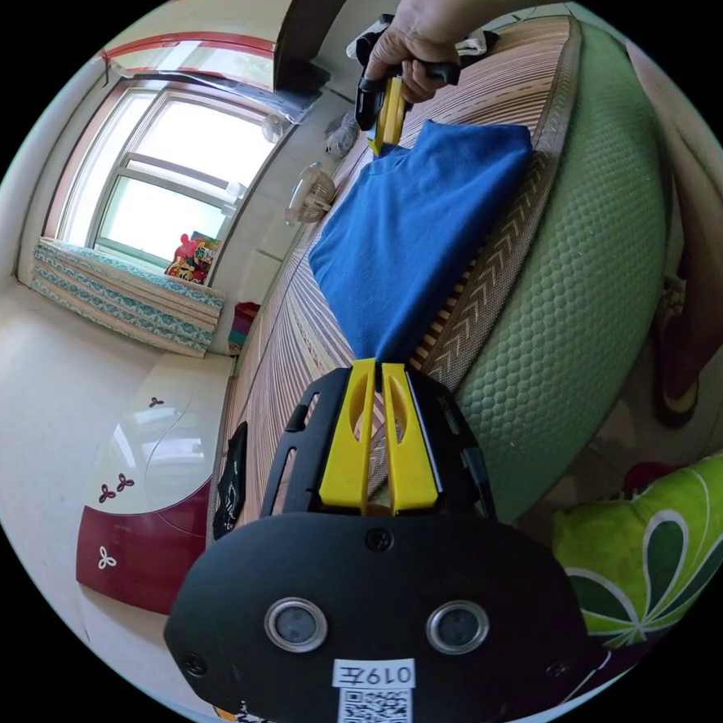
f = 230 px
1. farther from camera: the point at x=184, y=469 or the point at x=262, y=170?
The point at x=262, y=170.
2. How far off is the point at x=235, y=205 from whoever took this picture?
2.53 m.
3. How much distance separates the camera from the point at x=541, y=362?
0.17 m.
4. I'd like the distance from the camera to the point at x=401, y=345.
0.27 m.
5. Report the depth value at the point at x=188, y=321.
2.67 m.
